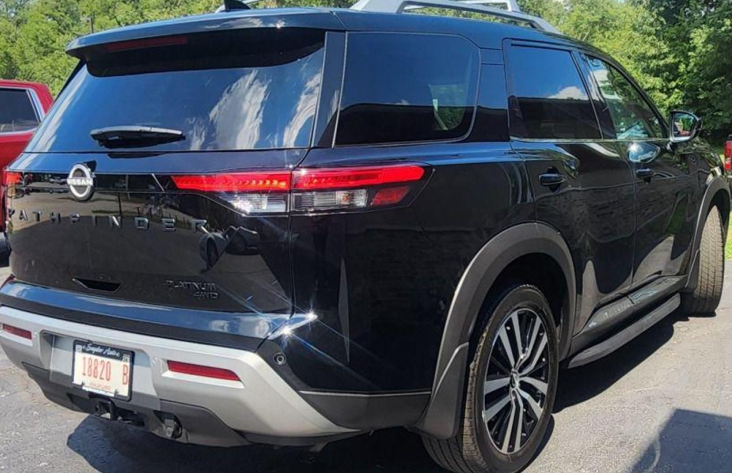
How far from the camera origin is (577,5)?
6318cm

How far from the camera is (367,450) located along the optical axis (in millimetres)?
3445

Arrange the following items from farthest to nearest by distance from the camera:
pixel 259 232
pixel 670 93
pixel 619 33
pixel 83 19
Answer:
pixel 83 19 → pixel 619 33 → pixel 670 93 → pixel 259 232

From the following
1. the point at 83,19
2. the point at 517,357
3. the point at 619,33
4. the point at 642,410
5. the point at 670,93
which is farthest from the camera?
the point at 83,19

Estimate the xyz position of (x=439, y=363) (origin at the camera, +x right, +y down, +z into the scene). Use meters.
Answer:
(0.27, 0.46, 2.63)

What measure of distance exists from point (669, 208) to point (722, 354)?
111cm

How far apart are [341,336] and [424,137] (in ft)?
2.81

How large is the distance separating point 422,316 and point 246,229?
2.30ft

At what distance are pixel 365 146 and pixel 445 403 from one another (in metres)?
0.98

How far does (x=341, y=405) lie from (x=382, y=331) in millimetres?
282

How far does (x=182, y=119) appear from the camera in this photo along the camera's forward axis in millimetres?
2605

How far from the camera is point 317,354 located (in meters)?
2.34

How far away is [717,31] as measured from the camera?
1575 cm

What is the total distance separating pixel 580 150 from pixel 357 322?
70.9 inches

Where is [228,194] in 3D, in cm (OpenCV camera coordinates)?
(-45, -14, 235)

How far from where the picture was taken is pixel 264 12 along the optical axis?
256 centimetres

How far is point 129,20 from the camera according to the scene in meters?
44.1

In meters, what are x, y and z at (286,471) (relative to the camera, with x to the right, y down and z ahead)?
(-0.35, 1.05, 3.23)

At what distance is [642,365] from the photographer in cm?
465

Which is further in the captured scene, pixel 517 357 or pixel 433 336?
pixel 517 357

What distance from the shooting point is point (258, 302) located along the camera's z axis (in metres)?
2.36

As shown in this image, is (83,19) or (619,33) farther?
(83,19)

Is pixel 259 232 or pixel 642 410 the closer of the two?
pixel 259 232
